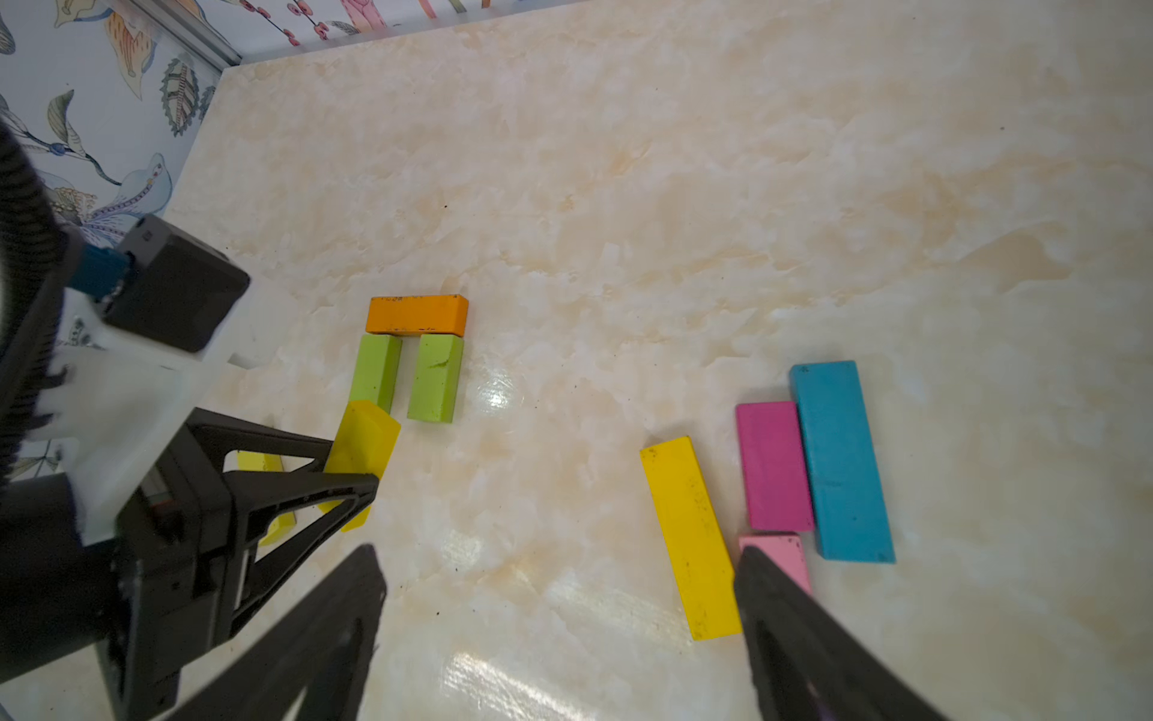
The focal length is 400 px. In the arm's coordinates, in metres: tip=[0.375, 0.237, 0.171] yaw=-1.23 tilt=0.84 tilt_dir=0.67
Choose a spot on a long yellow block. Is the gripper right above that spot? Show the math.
Long yellow block: at (702, 564)
Where the gripper would land: (657, 526)
Gap right in the image: about 0.025 m
Gap up in the image: about -0.015 m
Image right, in the arm's axes = (cos(yaw), sin(yaw)) = (cos(-1.23), sin(-1.23)) = (0.334, -0.942)
Image up, in the arm's axes = (-sin(yaw), cos(yaw)) = (0.942, 0.334)
Move = gap right * image right + gap up * image up = 0.025 * (0.334, -0.942) + (-0.015) * (0.942, 0.334) = (-0.006, -0.029) m
Goal = tip + move = (0.375, 0.237) + (-0.006, -0.029) = (0.369, 0.208) m
Distance to move = sqrt((-0.006)^2 + (-0.029)^2) = 0.030 m
Lined up (within 0.02 m)? 0.030 >= 0.02, so no
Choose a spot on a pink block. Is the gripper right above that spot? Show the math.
Pink block: at (778, 499)
Where the gripper would land: (657, 526)
Gap right in the image: about 0.065 m
Gap up in the image: about 0.016 m
Image right, in the arm's axes = (cos(yaw), sin(yaw)) = (cos(-1.23), sin(-1.23)) = (0.334, -0.942)
Image up, in the arm's axes = (-sin(yaw), cos(yaw)) = (0.942, 0.334)
Move = gap right * image right + gap up * image up = 0.065 * (0.334, -0.942) + 0.016 * (0.942, 0.334) = (0.037, -0.056) m
Goal = tip + move = (0.375, 0.237) + (0.037, -0.056) = (0.412, 0.181) m
Distance to move = sqrt(0.037^2 + (-0.056)^2) = 0.067 m
Lined up (within 0.02 m)? 0.067 >= 0.02, so no
